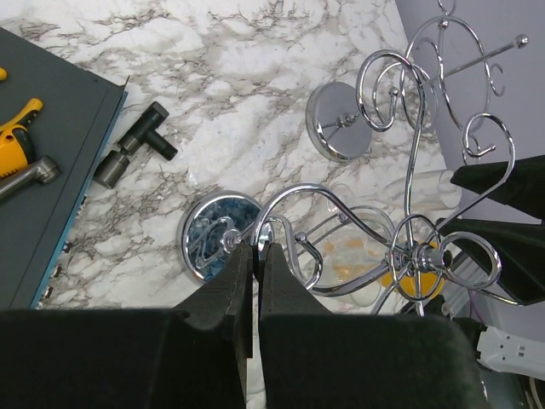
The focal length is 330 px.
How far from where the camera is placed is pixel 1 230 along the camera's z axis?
323 mm

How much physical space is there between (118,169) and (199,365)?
388mm

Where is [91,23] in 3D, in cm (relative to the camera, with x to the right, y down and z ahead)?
(-23.0, -23.2, 41.3)

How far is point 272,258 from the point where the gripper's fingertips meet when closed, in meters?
0.031

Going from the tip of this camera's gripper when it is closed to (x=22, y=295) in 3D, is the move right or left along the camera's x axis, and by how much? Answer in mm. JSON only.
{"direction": "left", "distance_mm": 246}

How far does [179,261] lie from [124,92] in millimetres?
223

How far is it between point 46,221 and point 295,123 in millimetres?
387

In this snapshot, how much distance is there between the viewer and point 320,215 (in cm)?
58.8

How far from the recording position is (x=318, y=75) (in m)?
0.602

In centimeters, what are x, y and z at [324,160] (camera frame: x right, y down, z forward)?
(8.7, -8.6, 59.8)

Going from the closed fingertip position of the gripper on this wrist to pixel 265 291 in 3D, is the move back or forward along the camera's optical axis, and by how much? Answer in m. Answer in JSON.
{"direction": "back", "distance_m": 0.060}

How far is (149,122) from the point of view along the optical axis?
421 millimetres

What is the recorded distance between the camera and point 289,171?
55.8 centimetres

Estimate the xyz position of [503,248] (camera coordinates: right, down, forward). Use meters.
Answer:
(0.156, 0.027, 0.225)

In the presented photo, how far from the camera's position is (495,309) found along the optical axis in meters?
0.872

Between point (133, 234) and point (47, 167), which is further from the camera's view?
point (133, 234)

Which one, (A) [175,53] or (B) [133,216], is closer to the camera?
(B) [133,216]

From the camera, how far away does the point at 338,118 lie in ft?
1.960

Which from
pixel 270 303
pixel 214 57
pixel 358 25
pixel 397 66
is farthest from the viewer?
pixel 397 66

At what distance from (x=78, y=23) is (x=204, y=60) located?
0.530ft

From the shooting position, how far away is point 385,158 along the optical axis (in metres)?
0.684

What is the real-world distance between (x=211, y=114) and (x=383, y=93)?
391mm

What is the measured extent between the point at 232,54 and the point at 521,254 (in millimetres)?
461

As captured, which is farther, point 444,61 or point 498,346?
point 444,61

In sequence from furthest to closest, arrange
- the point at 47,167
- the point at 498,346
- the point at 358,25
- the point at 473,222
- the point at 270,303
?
the point at 358,25 → the point at 498,346 → the point at 47,167 → the point at 473,222 → the point at 270,303

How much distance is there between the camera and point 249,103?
0.524 meters

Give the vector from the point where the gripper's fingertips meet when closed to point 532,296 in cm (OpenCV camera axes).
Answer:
(18.4, 4.2, 7.8)
